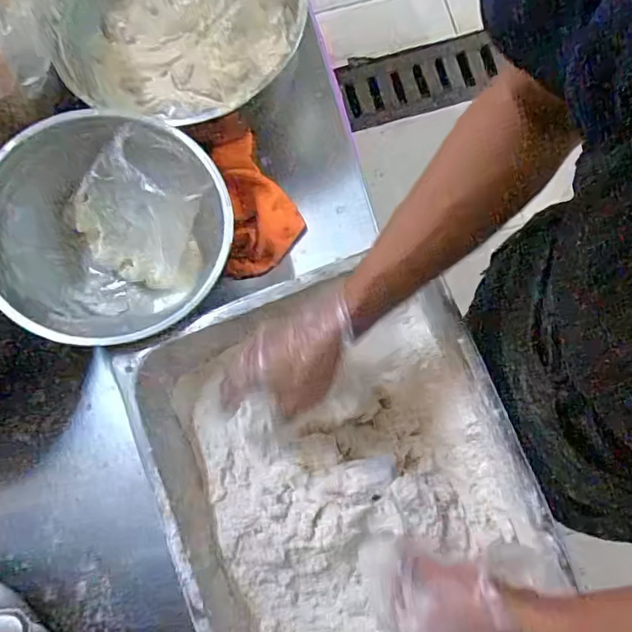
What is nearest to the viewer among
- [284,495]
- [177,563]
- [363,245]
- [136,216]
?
[177,563]

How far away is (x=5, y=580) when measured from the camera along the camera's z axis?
0.581 metres

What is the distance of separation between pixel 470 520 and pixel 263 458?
226mm

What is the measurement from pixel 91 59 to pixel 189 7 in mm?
126

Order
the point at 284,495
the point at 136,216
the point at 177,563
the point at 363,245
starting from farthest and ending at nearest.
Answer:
the point at 363,245
the point at 136,216
the point at 284,495
the point at 177,563

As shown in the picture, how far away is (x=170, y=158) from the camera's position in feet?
1.949

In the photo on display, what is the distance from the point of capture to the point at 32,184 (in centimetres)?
57.9

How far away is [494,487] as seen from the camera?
1.708 ft

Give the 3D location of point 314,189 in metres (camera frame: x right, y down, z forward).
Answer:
(0.000, -0.147, 0.663)

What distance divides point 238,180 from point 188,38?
6.71 inches

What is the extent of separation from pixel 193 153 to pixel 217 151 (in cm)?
7.5

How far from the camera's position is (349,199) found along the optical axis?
25.87 inches

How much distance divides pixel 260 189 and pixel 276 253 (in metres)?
0.074

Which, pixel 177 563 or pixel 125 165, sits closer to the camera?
pixel 177 563

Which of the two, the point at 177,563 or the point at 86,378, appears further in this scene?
the point at 86,378

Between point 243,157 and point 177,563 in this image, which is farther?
point 243,157

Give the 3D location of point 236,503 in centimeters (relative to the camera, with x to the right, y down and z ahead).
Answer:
(-8.1, 19.2, 55.1)

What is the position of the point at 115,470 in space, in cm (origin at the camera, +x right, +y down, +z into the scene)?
(-21.9, 17.1, 60.8)

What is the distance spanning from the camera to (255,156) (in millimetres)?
659

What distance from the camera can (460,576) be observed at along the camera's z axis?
14.68 inches

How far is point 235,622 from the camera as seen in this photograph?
52.3cm

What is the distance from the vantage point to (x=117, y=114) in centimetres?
57.8

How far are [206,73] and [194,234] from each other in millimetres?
186
